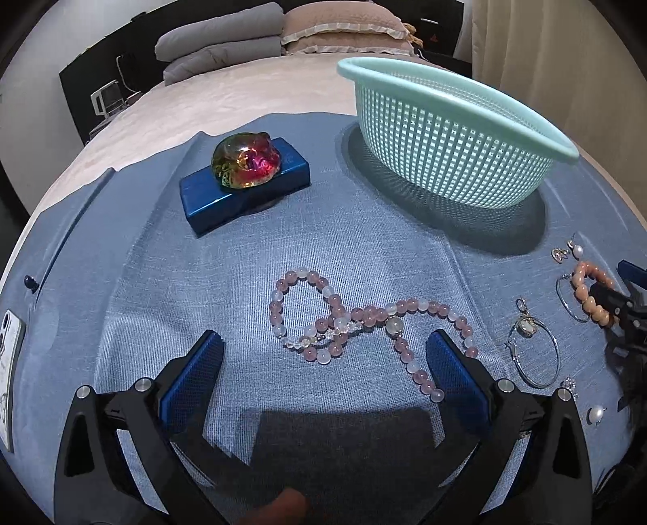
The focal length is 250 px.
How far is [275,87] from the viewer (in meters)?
0.372

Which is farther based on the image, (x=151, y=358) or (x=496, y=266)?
(x=496, y=266)

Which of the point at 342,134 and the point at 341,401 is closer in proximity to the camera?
the point at 341,401

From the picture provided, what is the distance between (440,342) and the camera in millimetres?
92

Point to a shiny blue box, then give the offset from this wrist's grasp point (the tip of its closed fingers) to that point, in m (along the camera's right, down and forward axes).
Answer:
(210, 202), offset (-0.070, -0.073, 0.012)

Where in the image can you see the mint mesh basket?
[445, 133]

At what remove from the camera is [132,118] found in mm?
451

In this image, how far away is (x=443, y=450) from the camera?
73 mm

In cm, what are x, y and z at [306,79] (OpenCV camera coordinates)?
(-3.3, -37.3, 40.4)

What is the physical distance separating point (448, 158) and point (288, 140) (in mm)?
147

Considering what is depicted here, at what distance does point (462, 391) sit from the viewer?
69 mm

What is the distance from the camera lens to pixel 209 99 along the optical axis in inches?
14.64

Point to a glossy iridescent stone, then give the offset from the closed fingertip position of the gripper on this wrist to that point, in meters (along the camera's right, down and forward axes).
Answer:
[246,160], offset (-0.046, -0.097, 0.006)

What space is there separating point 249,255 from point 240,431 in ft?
0.303

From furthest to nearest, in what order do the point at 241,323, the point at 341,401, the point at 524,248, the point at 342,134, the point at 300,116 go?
the point at 300,116 → the point at 342,134 → the point at 524,248 → the point at 241,323 → the point at 341,401

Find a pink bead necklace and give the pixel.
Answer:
(356, 319)

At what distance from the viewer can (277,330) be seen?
0.110 m

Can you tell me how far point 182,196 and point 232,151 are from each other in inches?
1.90

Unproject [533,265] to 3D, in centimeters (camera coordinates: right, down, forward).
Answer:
(14.9, 0.2, 12.9)

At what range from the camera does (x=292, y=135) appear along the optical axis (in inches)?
8.44

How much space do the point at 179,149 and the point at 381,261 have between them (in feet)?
0.822
